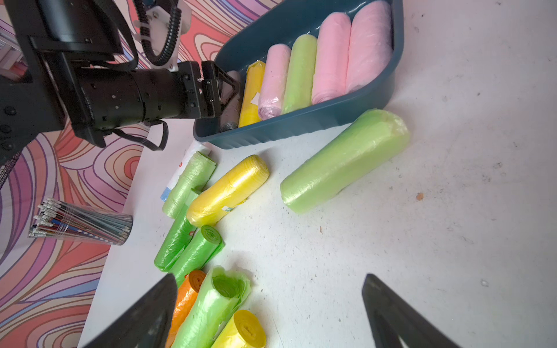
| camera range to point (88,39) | 179 mm |
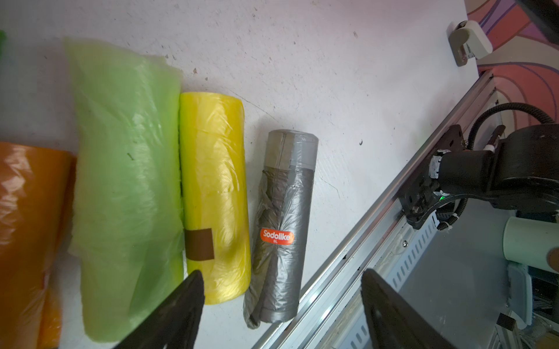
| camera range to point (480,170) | 253 mm |
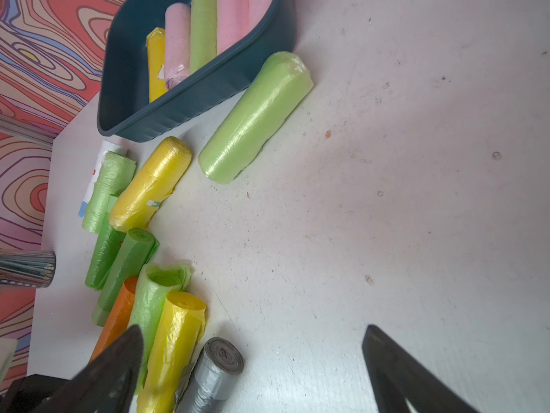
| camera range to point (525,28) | 193 mm |
